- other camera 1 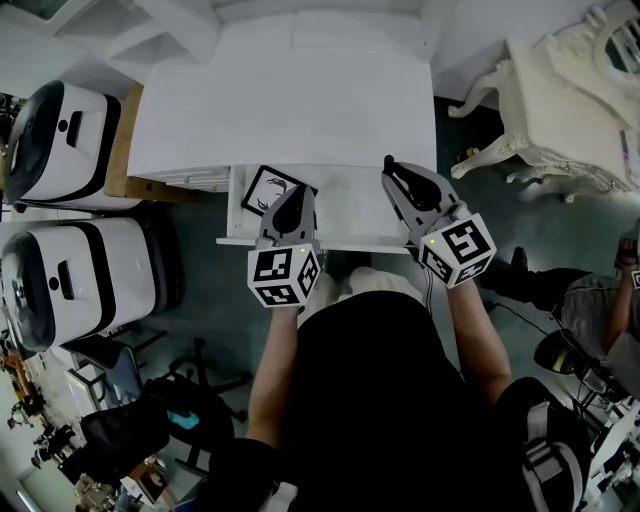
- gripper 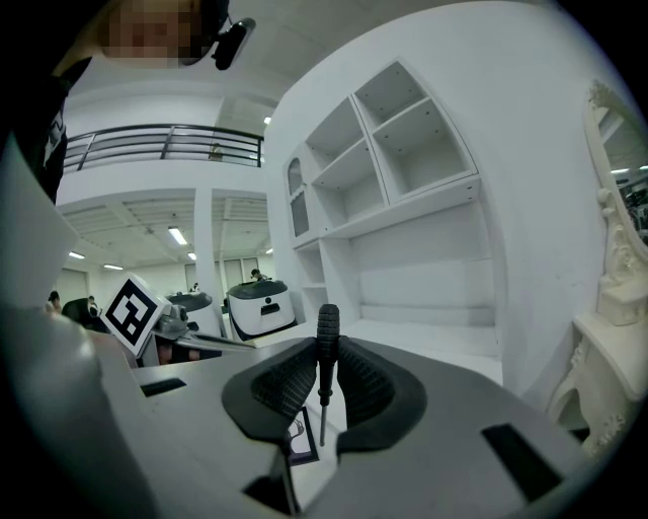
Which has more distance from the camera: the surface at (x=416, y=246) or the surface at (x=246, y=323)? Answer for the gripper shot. surface at (x=246, y=323)
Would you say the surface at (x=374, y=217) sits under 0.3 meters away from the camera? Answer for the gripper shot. No.
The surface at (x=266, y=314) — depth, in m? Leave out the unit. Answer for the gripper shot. 1.235
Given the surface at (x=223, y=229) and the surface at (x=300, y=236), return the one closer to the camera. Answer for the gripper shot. surface at (x=300, y=236)
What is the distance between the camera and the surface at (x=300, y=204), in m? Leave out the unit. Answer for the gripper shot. 0.930
